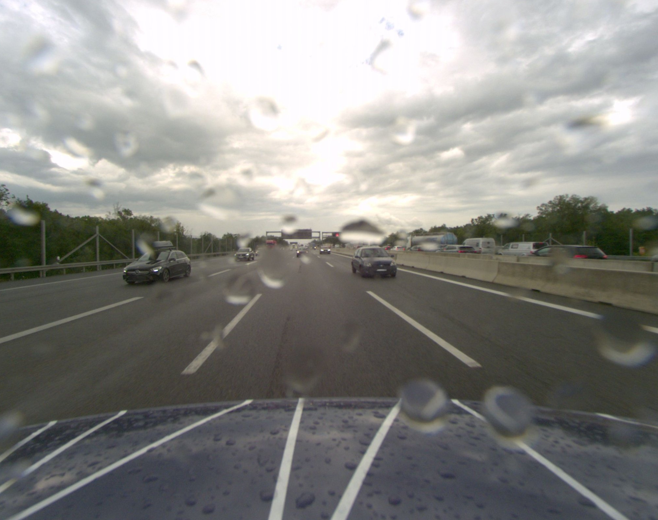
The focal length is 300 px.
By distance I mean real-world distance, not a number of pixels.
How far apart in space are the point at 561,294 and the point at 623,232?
311ft

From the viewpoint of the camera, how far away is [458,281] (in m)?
13.1

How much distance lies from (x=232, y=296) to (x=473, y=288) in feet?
27.5

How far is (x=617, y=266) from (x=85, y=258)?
7328 cm

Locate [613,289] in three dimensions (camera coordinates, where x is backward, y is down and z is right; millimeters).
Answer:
(-7382, 640, 6330)

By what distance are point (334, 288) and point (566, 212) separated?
89.3 meters

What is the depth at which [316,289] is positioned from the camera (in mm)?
11190

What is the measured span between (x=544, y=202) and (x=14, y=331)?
103m

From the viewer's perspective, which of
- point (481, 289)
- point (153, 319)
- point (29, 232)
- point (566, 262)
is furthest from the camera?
point (29, 232)

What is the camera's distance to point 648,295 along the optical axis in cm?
667

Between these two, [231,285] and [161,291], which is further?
[231,285]

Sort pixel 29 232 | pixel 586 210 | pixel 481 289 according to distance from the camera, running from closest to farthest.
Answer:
pixel 481 289, pixel 29 232, pixel 586 210

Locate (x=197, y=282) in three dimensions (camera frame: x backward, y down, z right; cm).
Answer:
(-1399, 111, -650)

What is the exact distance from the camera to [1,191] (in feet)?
163

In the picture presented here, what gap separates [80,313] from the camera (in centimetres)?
762

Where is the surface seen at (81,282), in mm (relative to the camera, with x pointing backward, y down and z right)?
(-15022, 1229, -13547)

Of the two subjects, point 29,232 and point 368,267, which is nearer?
point 368,267

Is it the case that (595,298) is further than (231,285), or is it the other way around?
(231,285)

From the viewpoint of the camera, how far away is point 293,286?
39.6 ft

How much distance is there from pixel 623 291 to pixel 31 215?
206 ft

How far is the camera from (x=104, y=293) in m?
11.0

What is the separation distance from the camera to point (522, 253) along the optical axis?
30.6 metres

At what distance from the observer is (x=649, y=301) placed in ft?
22.1
